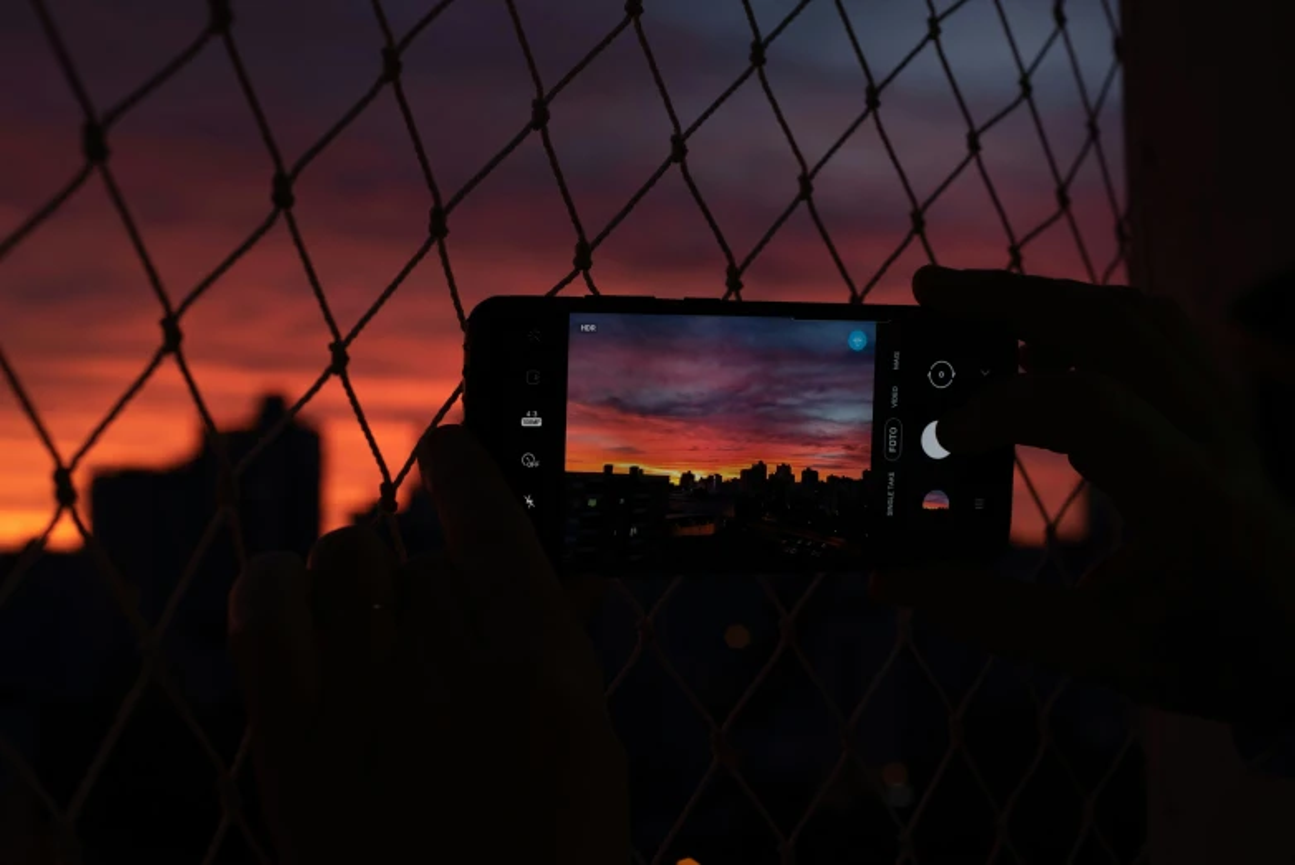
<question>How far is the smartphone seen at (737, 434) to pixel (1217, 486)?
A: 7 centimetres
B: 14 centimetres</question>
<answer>B: 14 centimetres</answer>
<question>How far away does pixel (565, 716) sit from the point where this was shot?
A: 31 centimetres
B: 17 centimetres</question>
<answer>A: 31 centimetres</answer>
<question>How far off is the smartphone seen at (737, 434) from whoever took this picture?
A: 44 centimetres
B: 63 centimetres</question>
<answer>A: 44 centimetres</answer>
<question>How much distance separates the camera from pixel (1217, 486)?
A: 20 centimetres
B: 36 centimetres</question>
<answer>B: 36 centimetres</answer>
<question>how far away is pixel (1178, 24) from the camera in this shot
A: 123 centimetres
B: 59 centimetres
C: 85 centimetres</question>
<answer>B: 59 centimetres</answer>
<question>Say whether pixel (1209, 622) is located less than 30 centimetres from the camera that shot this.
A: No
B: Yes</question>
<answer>A: No</answer>
